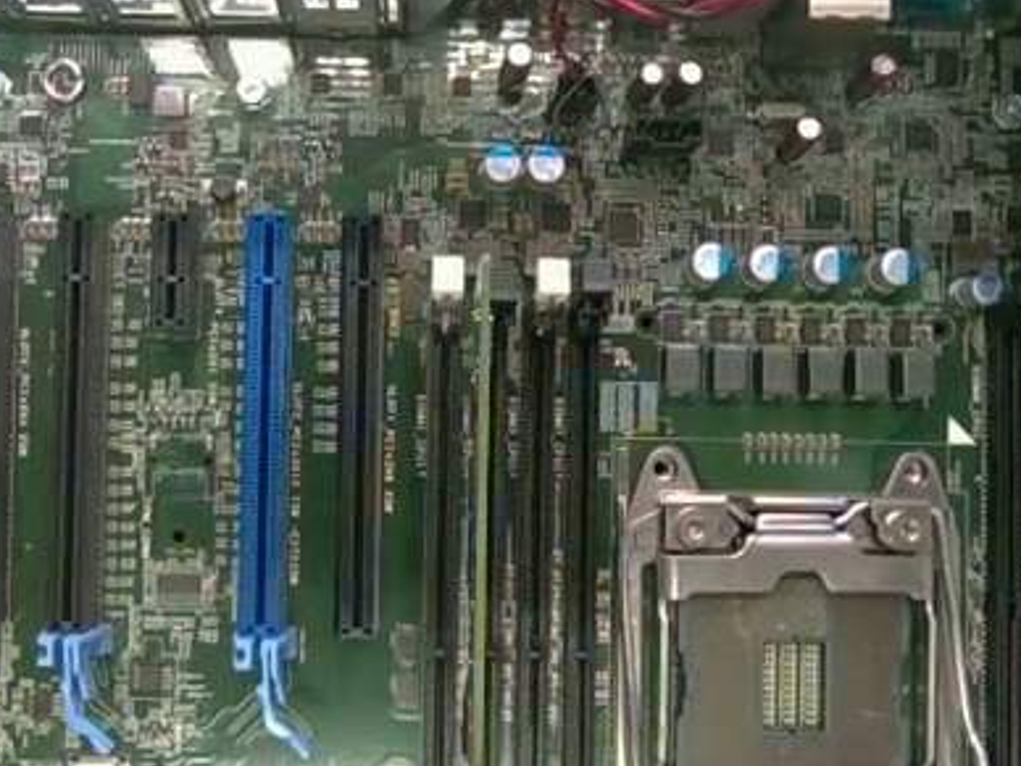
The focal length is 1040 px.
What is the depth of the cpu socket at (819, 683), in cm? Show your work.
True span ≈ 7.9 cm
Edges: (614, 679), (966, 686)
Apparent span = √((966 - 614)² + (686 - 679)²) = 352 px
Depth = focal length × true span / apparent span = 1040 × 7.9 / 352 = 23.3 cm
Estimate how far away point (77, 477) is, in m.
0.23
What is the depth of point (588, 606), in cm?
22.7
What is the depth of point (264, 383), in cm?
22.4
